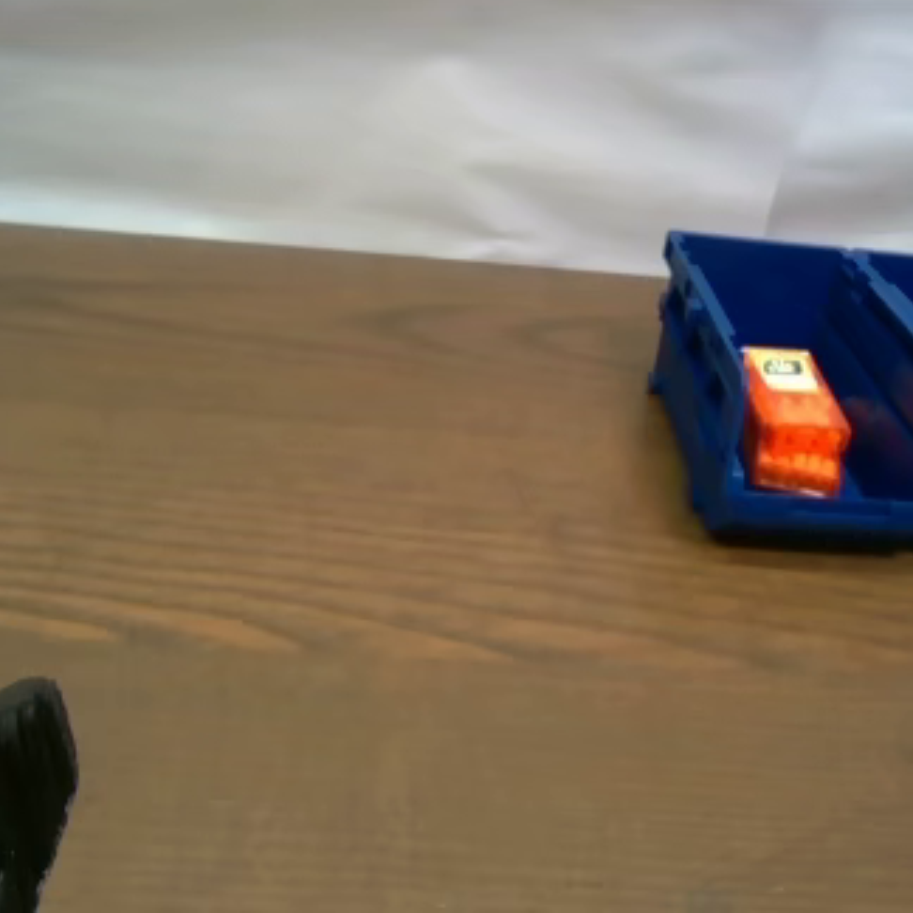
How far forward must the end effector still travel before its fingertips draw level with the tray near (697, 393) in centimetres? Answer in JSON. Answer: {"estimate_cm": 31.1}
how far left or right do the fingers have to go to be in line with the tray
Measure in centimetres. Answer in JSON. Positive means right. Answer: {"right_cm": 7.3}
